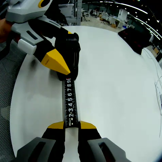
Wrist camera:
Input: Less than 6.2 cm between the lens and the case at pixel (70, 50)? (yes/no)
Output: No
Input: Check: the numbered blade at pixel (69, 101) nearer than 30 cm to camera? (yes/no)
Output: Yes
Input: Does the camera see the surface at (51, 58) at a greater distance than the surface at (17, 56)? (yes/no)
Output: No
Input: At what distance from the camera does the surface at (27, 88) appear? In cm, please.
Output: 13.5 cm
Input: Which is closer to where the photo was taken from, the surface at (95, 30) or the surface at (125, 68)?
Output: The surface at (125, 68)
